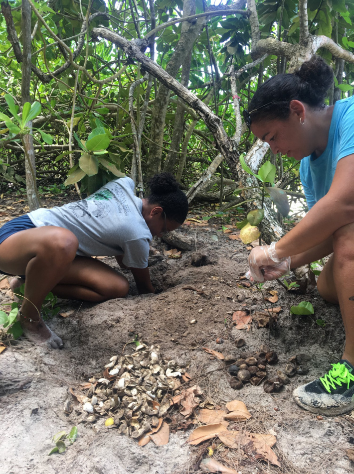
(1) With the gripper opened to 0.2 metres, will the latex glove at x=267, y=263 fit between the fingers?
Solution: yes
